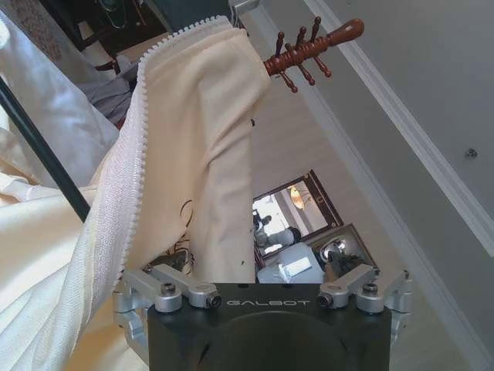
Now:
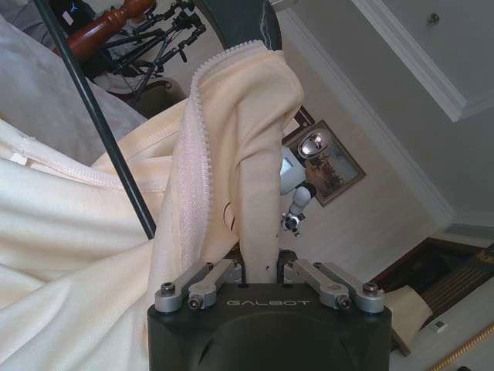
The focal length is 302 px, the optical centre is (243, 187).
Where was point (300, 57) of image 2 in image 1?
[338, 161]
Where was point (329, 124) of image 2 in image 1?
[357, 228]
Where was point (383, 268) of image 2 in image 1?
out of view
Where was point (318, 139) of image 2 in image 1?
[342, 246]
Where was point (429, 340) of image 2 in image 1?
out of view
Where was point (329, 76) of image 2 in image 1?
[365, 183]
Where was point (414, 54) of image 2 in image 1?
[450, 181]
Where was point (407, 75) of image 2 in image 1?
[442, 199]
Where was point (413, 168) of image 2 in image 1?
[443, 295]
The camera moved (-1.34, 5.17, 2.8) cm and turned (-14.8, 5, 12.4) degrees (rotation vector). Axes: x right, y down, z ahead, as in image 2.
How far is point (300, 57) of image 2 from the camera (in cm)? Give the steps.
Same point in image 1: (338, 161)
Lens distortion: small
With the camera's turn undone = (338, 161) rotated by (14.8, -5, -12.4) degrees = (298, 63)
Shift in y = 63 - 57 = 6 px, too small to triangulate
Depth ≈ 350.0 cm
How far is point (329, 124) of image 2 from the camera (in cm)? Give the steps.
Same point in image 1: (357, 228)
Lens distortion: small
With the camera's turn undone = (357, 228) rotated by (14.8, -5, -12.4) degrees = (326, 128)
Shift in y = 128 - 124 = 4 px, too small to triangulate
Depth ≈ 344.6 cm
